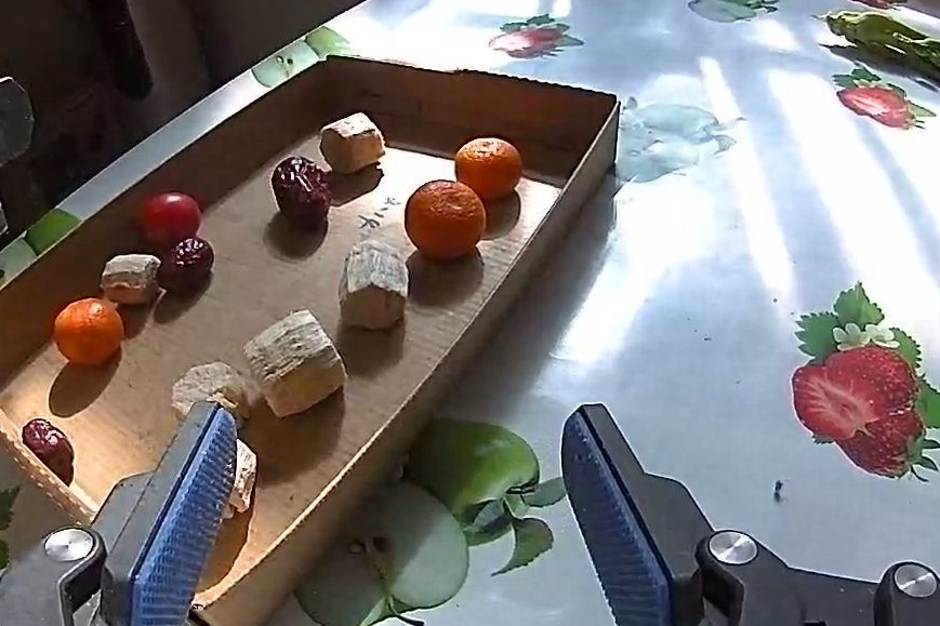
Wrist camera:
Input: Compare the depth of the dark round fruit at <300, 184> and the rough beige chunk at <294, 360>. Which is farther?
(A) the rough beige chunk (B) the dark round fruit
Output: B
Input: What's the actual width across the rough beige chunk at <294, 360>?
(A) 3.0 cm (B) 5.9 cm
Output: A
